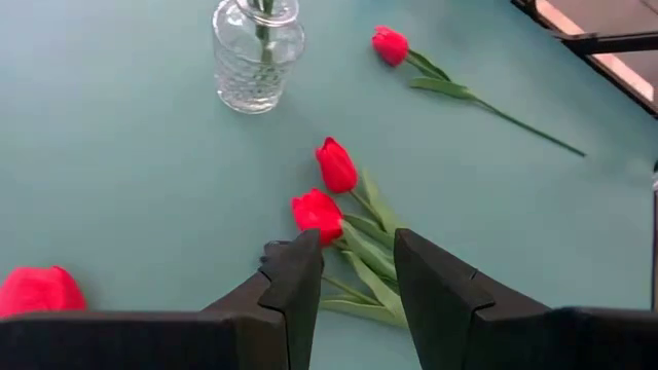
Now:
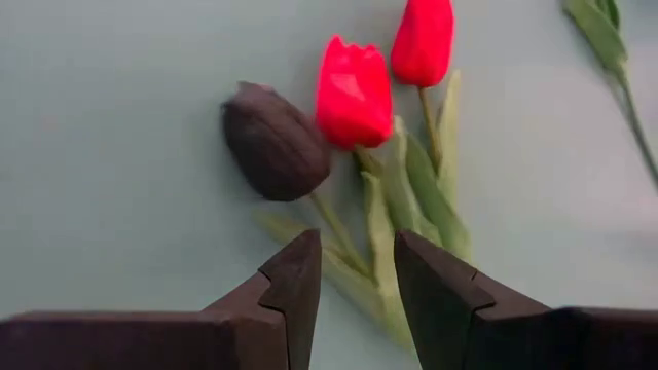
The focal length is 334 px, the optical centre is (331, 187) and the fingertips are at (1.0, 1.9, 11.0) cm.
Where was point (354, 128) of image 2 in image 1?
[324, 233]
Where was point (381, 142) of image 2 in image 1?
[342, 232]
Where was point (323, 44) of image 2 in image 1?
[288, 201]
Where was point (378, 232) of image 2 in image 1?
[367, 278]
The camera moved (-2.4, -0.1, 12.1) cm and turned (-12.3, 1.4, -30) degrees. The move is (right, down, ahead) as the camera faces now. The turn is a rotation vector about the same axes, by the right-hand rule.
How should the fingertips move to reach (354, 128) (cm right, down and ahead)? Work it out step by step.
In image 1: (324, 233)
Lens distortion: small
With the camera's turn undone = (324, 233) rotated by (12.3, -1.4, 30) degrees = (313, 152)
Disparity in x = 313 - 354 = -41 px
Pixels from centre = 313 - 331 = -18 px
Depth = (focal length × move right - pixels from centre × move ahead) / disparity = (334 × (-2.4) - (-18) × 12.1) / (-41) = (-801.6 - (-217.8)) / (-41) = -583.8 / (-41) = 14.2 cm
Right of the camera = (x - centre x) × depth / focal length = (354 - 331) × 14.2 / 334 = 1.0 cm
Down from the camera = (y - centre y) × depth / focal length = (128 - 187) × 14.2 / 334 = -2.5 cm
From the fingertips = (right, down, depth) - fingertips = (1.0, -2.5, 14.2) - (1.0, 1.9, 11.0) = (0.0, -4.4, 3.2) cm
Between the fingers? no
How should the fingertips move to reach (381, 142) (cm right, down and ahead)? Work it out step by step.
In image 1: (342, 232)
Lens distortion: small
With the camera's turn undone = (342, 232) rotated by (12.3, -1.4, 30) degrees = (329, 161)
Disparity in x = 329 - 381 = -52 px
Pixels from centre = 329 - 331 = -2 px
Depth = (focal length × move right - pixels from centre × move ahead) / disparity = (334 × (-2.4) - (-2) × 12.1) / (-52) = (-801.6 - (-24.2)) / (-52) = -777.4 / (-52) = 14.9 cm
Right of the camera = (x - centre x) × depth / focal length = (381 - 331) × 14.9 / 334 = 2.2 cm
Down from the camera = (y - centre y) × depth / focal length = (142 - 187) × 14.9 / 334 = -2.0 cm
From the fingertips = (right, down, depth) - fingertips = (2.2, -2.0, 14.9) - (1.0, 1.9, 11.0) = (1.2, -3.9, 3.9) cm
Between the fingers? no
